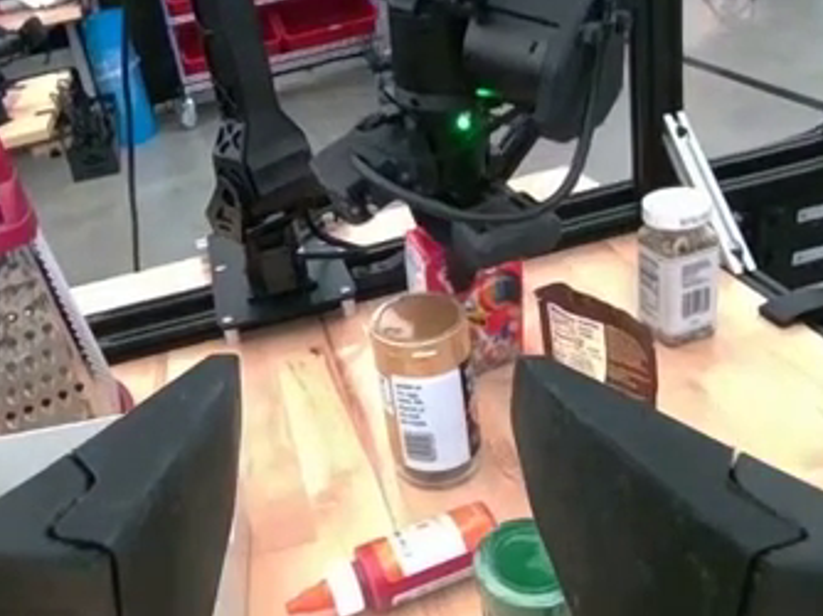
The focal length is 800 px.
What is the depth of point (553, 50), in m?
0.382
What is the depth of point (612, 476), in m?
0.078
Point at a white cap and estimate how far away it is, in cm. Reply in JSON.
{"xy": [678, 210], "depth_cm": 55.1}
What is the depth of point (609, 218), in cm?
75.6
